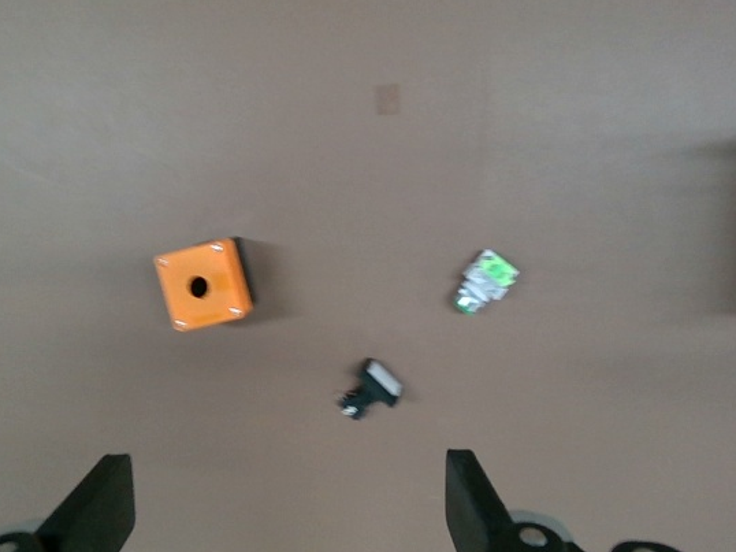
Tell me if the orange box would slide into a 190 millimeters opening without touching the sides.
Yes.

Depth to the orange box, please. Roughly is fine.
526 millimeters.

